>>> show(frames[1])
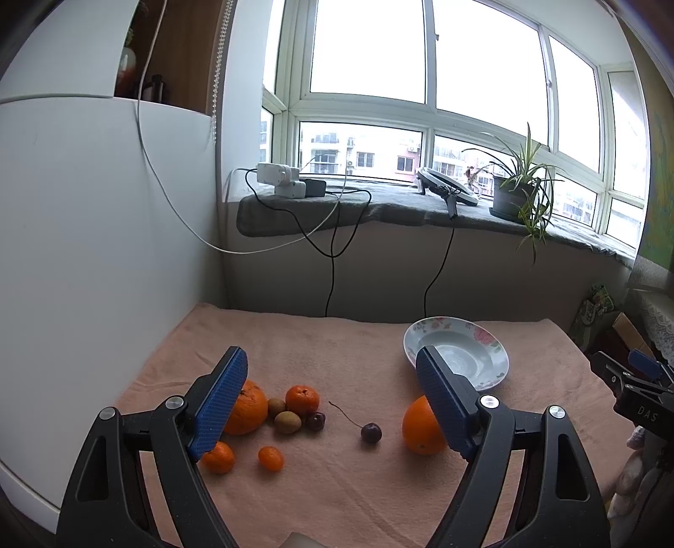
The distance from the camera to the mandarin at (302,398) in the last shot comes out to 11.0 inches.
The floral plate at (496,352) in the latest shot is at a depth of 14.0 inches.
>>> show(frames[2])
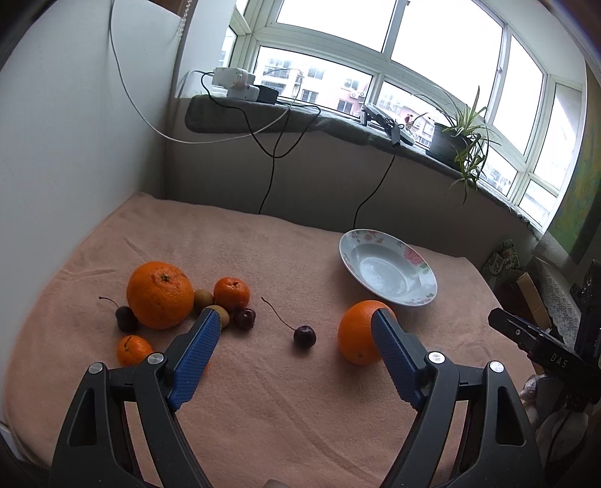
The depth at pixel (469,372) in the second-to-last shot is 13.7 inches.
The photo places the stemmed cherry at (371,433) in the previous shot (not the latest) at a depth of 9.7 inches.
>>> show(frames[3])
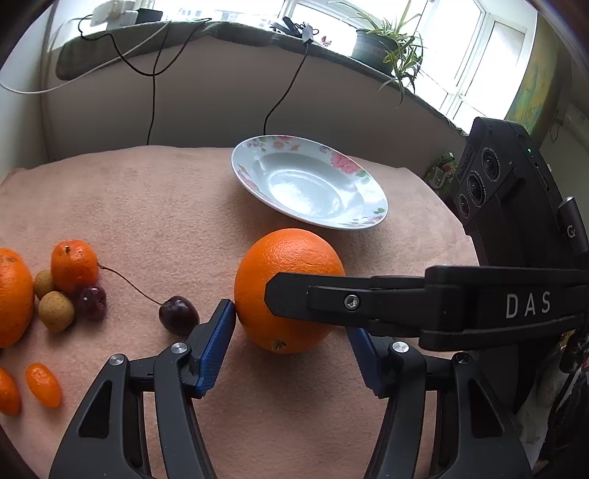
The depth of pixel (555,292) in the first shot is 23.6 inches.
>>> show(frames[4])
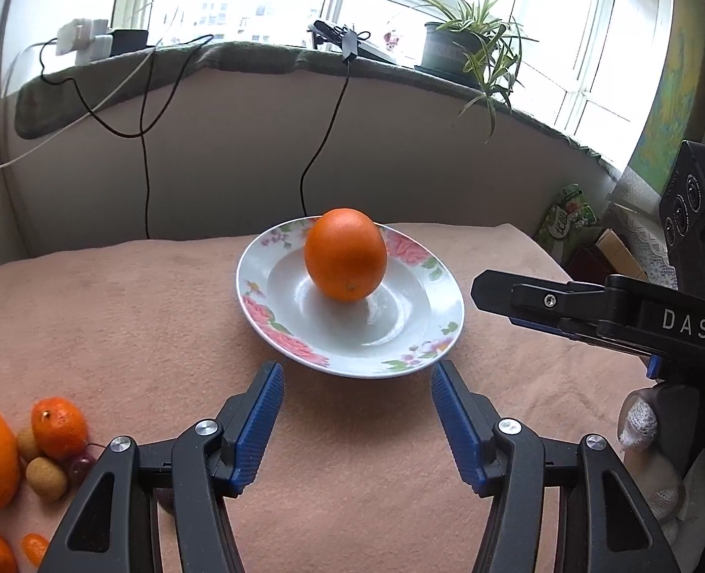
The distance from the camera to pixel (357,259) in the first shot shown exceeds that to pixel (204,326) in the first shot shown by 5.7 inches.
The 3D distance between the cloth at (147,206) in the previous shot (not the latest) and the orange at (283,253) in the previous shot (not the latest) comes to 5.9 inches.
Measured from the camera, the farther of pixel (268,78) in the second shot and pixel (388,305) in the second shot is pixel (268,78) in the second shot.
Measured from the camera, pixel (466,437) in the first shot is 2.5 inches away.
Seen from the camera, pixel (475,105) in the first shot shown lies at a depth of 40.4 inches.
